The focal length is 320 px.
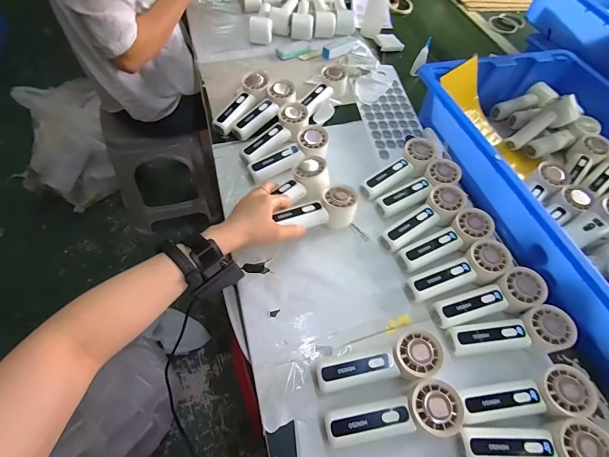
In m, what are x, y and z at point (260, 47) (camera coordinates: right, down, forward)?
(-0.117, -0.477, 0.847)

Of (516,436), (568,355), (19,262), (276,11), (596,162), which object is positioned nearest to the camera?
(516,436)

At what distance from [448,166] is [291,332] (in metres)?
0.398

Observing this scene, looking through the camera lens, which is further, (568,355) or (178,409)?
(178,409)

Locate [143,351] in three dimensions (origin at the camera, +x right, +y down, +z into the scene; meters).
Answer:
(-0.469, 0.357, 0.935)

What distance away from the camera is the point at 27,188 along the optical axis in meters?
1.367

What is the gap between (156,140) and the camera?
41.42 inches

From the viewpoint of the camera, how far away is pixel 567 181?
604 mm

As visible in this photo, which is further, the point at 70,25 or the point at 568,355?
the point at 70,25

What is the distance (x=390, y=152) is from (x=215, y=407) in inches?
38.41

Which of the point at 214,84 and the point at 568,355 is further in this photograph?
the point at 214,84

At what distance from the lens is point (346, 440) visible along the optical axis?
36.8 cm

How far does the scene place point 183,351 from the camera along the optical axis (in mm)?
1117

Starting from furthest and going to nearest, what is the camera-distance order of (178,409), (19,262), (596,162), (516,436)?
(19,262) > (178,409) > (596,162) > (516,436)

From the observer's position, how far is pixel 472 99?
699mm

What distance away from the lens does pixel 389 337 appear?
0.447 m

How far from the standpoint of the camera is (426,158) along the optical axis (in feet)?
1.927

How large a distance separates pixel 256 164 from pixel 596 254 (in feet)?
1.924

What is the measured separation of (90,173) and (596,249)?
1.646m

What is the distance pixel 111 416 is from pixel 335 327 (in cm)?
76.9

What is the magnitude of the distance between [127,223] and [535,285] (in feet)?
4.511

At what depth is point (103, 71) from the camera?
0.753 m

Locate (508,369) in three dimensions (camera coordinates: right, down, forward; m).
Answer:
(0.275, 0.190, 0.434)
